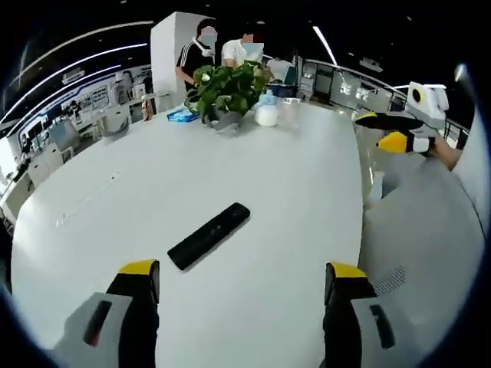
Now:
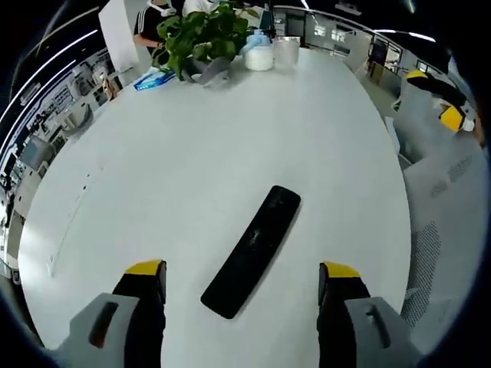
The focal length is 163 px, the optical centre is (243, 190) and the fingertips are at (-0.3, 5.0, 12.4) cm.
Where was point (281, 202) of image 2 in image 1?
[236, 212]
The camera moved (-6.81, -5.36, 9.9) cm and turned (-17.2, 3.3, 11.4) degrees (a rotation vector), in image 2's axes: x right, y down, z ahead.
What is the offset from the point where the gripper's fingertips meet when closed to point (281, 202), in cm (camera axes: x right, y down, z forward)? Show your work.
Same point in image 1: (236, 212)
Lens distortion: small
With the camera's turn undone = (236, 212) rotated by (17.2, -3.3, -11.4) degrees = (226, 165)
Disparity in x = 226 - 281 = -55 px
Pixels from centre = 226 - 243 = -17 px
Depth = (focal length * move right - pixels from centre * move ahead) / disparity = (163 * (-6.81) - (-17) * 9.9) / (-55) = (-1110.03 - (-168.3)) / (-55) = -941.73 / (-55) = 17.1 cm
Right of the camera ~ 4.1 cm
Down from the camera ~ 1.4 cm
From the fingertips = (right, down, depth) - fingertips = (4.1, 1.4, 17.1) - (-0.3, 5.0, 12.4) = (4.4, -3.6, 4.7) cm
Between the fingers? no
